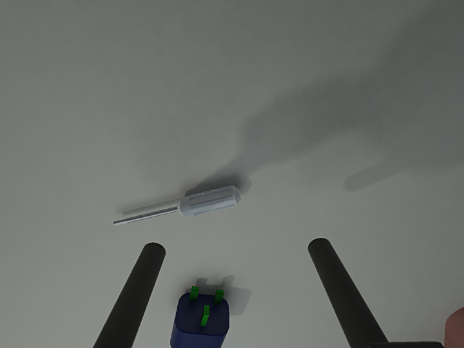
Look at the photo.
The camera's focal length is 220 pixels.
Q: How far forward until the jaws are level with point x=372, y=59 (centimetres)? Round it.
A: 4 centimetres
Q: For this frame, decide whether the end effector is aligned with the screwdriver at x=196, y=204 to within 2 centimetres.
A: nope
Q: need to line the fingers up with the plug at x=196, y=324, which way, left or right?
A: left
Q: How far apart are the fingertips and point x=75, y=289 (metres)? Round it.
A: 0.17 metres
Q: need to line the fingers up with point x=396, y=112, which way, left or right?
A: right
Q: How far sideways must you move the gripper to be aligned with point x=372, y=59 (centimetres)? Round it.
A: 7 centimetres right
